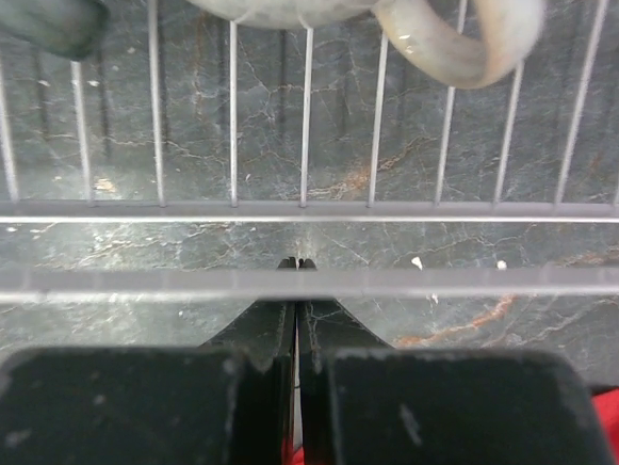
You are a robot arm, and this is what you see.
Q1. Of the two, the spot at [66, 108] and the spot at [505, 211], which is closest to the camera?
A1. spot at [66, 108]

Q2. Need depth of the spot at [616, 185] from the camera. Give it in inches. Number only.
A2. 8.8

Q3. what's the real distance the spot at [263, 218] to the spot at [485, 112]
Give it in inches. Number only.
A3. 4.7

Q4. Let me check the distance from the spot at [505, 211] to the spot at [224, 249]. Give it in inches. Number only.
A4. 5.8

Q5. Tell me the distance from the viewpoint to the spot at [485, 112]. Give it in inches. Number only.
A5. 8.0

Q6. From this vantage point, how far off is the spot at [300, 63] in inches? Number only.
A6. 7.3

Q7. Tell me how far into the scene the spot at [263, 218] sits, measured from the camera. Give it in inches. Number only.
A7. 8.1

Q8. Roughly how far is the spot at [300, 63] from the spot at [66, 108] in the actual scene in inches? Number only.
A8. 4.2

